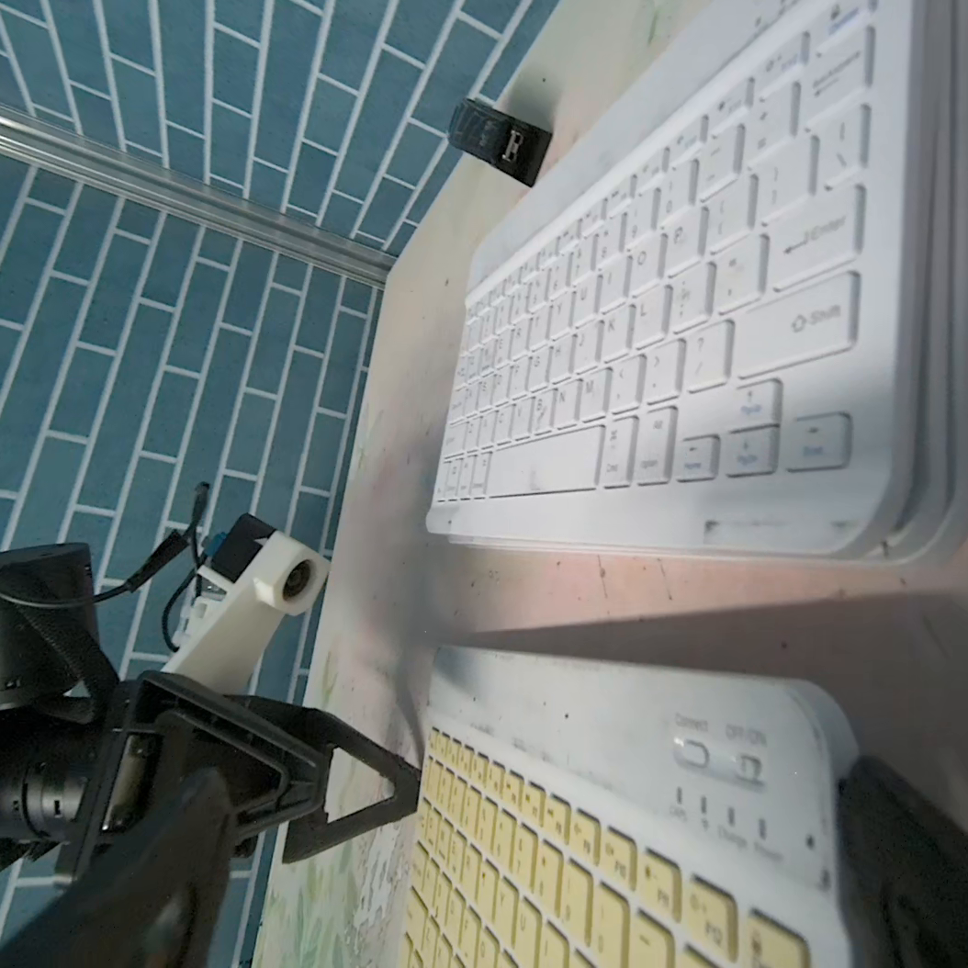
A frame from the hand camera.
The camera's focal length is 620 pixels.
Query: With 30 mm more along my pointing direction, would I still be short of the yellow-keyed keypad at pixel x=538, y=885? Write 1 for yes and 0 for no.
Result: 1
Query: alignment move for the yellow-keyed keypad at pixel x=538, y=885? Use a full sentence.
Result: For a straight-on approach to the yellow-keyed keypad at pixel x=538, y=885, shift the end effector 5 mm right and 95 mm down.
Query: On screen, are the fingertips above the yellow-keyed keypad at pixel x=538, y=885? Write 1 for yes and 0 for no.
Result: 1.
